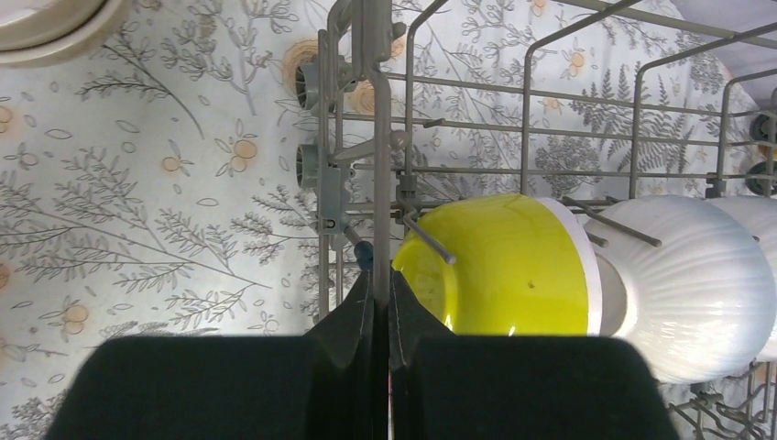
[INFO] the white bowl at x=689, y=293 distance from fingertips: 165 millimetres
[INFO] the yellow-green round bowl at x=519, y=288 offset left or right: Right: 54 millimetres
